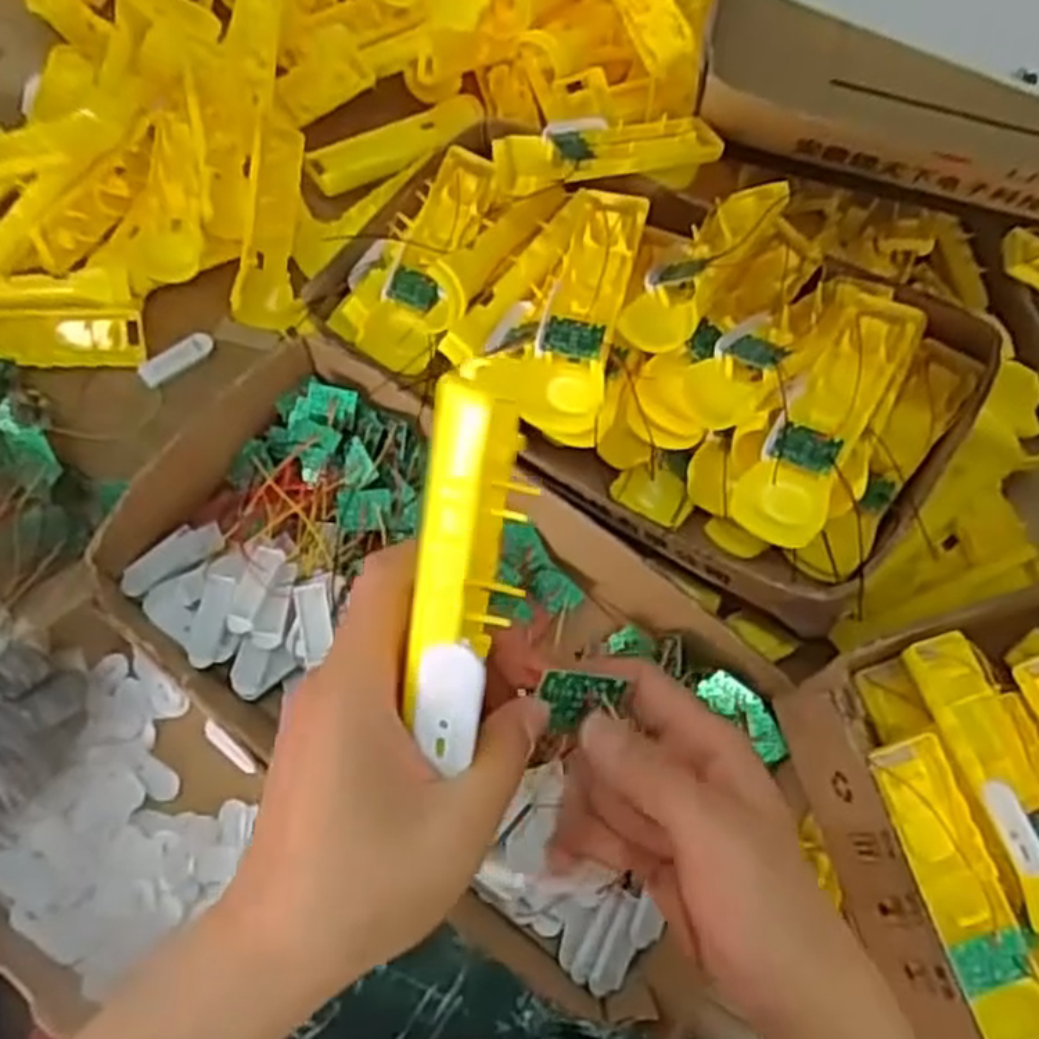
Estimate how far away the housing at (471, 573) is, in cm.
29.4
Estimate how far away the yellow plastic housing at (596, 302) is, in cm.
60.0
